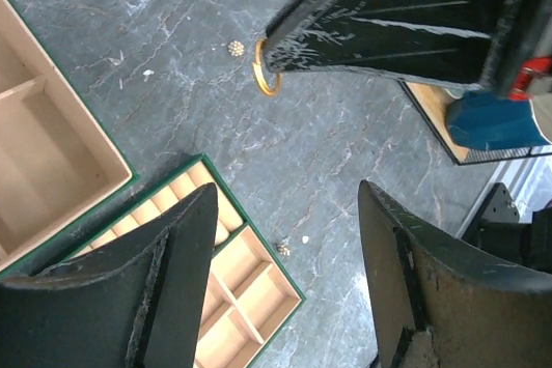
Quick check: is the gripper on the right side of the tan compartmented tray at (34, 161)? yes
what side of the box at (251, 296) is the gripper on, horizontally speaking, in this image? right
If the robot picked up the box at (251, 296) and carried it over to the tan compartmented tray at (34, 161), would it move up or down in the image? up
